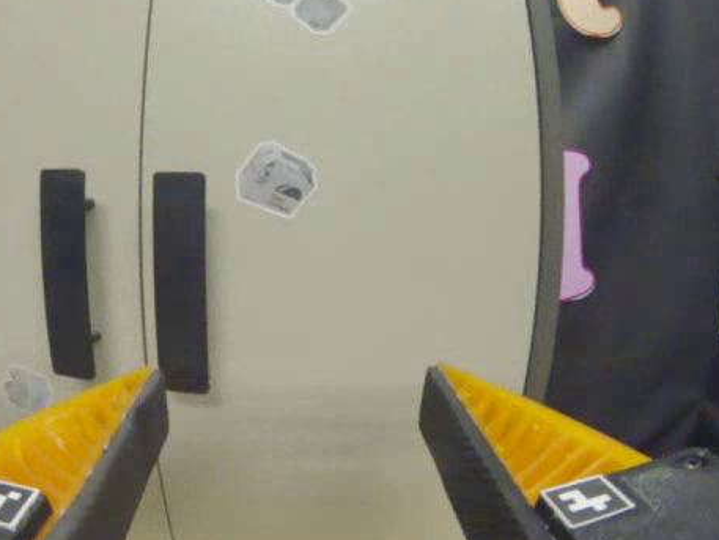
<question>Find the distance between the spot at (x=148, y=270) and the camera. (Unit: centimeters) Just the number.</question>
<answer>29.7</answer>
<question>Find the depth of the spot at (x=422, y=153). (Unit: centimeters) Just the number.</question>
<answer>29.3</answer>
<question>Tell me how far into the scene the spot at (x=252, y=292) sits, measured from the camera. (Unit: centimeters) Just the number.</question>
<answer>30.1</answer>
